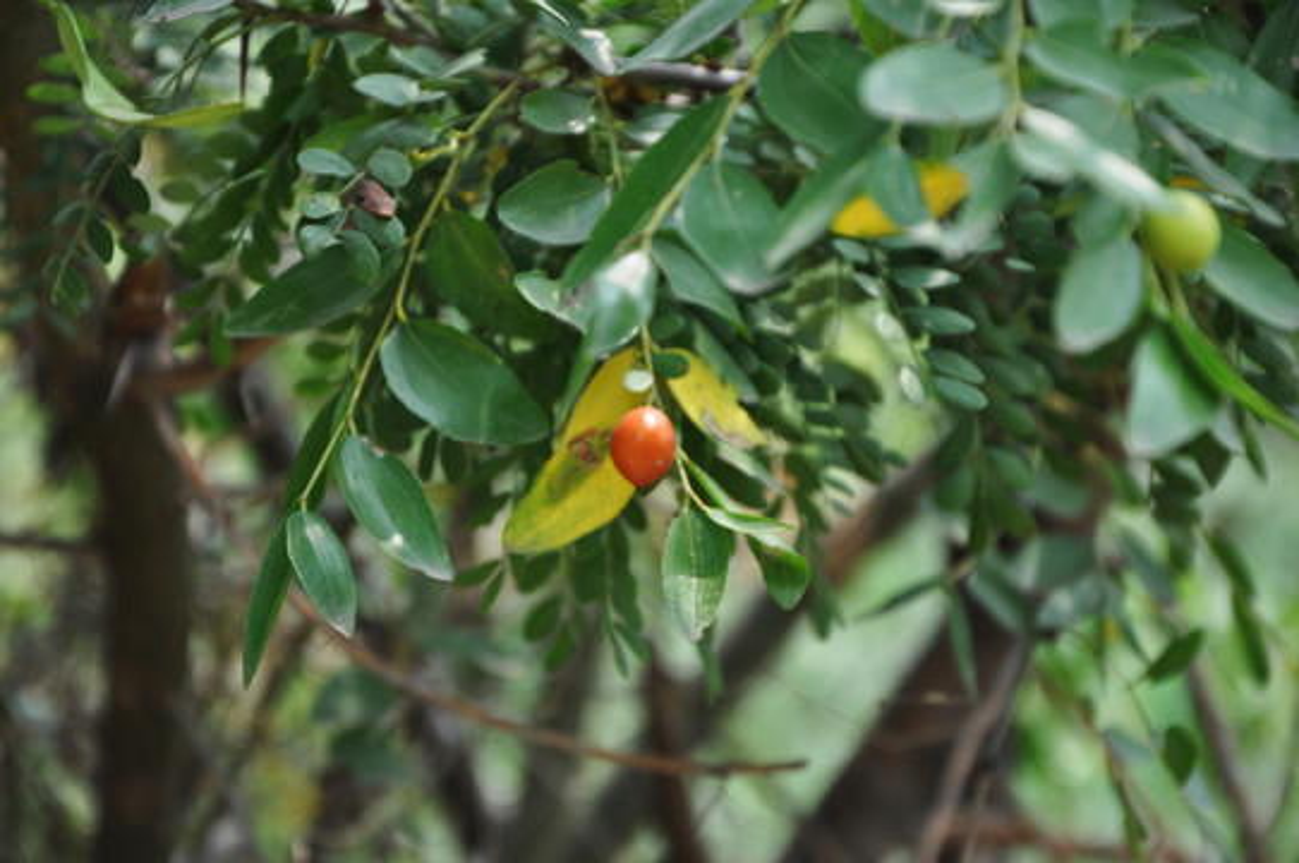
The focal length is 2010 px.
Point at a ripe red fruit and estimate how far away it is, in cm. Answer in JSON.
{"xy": [643, 444], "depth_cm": 39.3}
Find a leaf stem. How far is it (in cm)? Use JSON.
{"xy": [403, 284], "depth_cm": 42.8}
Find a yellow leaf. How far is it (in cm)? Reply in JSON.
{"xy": [578, 468], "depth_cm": 41.8}
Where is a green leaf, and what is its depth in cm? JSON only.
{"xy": [648, 185], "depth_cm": 37.7}
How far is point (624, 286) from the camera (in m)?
0.34
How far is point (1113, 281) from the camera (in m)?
0.32
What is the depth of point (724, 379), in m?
0.43
